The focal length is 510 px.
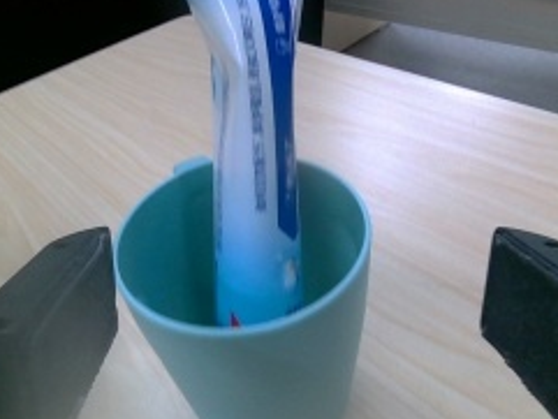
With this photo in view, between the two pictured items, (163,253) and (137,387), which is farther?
(137,387)

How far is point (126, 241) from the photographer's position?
0.173 m

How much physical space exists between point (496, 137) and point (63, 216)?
0.314 meters

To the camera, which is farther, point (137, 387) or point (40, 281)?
point (137, 387)

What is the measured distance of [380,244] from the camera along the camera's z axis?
29.8cm

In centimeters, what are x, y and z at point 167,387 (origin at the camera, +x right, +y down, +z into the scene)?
(-5.3, 8.5, 23.6)

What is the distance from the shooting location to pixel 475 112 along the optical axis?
39.6 cm

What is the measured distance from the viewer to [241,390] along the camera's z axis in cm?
16.0

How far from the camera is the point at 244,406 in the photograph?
16.8 cm

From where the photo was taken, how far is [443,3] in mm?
1427

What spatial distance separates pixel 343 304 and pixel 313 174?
0.058 metres

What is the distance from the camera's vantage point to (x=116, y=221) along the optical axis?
0.339 metres

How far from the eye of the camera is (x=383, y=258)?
28.9 centimetres

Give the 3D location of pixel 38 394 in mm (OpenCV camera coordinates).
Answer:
(-32, 25, 64)

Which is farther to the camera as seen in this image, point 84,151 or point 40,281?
point 84,151

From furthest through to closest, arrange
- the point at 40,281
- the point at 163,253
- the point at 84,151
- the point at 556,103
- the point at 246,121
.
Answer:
the point at 556,103
the point at 84,151
the point at 163,253
the point at 246,121
the point at 40,281

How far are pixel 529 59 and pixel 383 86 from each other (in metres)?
1.583

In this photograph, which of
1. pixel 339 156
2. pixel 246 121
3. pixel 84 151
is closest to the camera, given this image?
pixel 246 121

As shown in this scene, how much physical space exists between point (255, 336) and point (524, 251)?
77 millimetres

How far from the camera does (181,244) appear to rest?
204 mm

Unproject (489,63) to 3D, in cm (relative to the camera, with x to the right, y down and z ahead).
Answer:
(72.2, -50.1, 177.5)

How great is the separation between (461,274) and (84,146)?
0.314 m

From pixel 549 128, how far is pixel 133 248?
1.049 ft
